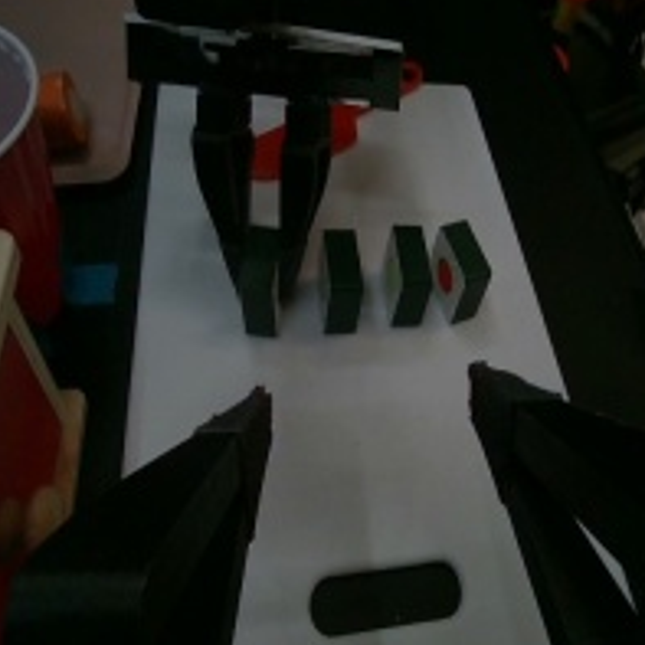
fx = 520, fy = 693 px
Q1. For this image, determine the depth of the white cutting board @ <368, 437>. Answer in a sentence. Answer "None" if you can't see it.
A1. I'd say 31.4 cm.

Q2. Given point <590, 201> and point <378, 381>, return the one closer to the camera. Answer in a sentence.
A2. I'd say point <378, 381>.

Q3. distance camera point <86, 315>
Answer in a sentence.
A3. That's 33.8 cm.

